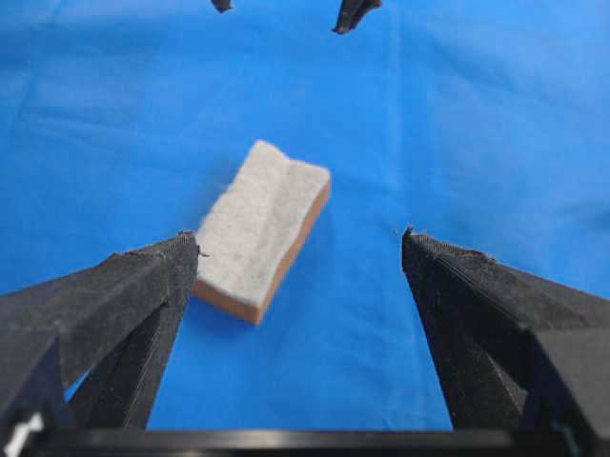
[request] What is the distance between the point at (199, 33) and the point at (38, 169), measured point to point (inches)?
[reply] 7.1 inches
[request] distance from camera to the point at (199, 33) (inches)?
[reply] 19.6 inches
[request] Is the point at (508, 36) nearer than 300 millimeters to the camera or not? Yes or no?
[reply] no
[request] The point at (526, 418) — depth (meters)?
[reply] 0.094 meters
